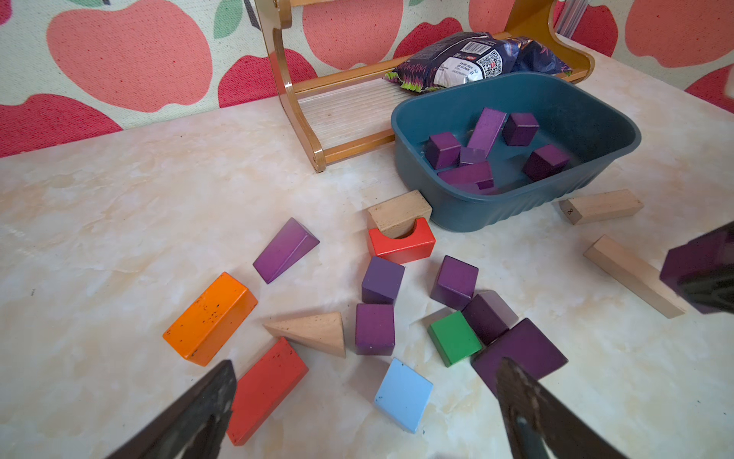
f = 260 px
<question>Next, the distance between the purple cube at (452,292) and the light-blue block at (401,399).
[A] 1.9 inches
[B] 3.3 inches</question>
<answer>[B]</answer>
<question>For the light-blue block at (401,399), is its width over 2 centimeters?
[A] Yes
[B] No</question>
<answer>[A]</answer>
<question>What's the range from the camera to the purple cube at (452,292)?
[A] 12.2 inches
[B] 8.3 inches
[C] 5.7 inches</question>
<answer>[B]</answer>
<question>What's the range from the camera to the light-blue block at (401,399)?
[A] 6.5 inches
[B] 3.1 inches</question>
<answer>[A]</answer>
